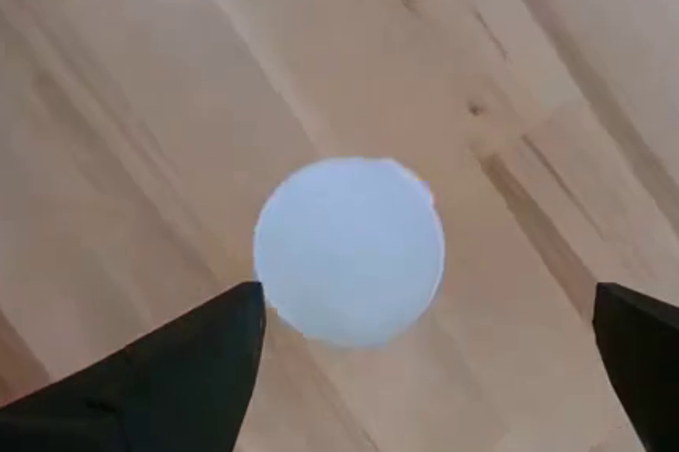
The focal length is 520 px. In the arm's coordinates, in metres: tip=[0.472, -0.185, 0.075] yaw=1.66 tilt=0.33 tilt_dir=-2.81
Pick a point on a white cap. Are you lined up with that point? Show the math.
White cap: pixel (346, 251)
Spot straight below the gripper: (436, 291)
Gap right in the picture ≈ -0.021 m
Gap up in the picture ≈ 0.010 m
Picture right, in the arm's axes = (cos(yaw), sin(yaw)) = (cos(1.66), sin(1.66)) = (-0.089, 0.996)
Picture up, in the arm's axes = (-sin(yaw), cos(yaw)) = (-0.996, -0.089)
Move = gap right × picture right + gap up × picture up = -0.021 × (-0.089, 0.996) + 0.010 × (-0.996, -0.089) = (-0.008, -0.022) m
Goal = tip + move = (0.472, -0.185) + (-0.008, -0.022) = (0.464, -0.207) m
Distance to move = √((-0.008)² + (-0.022)²) = 0.023 m
Lined up (within 0.02 m)? 0.023 ≥ 0.02, so no
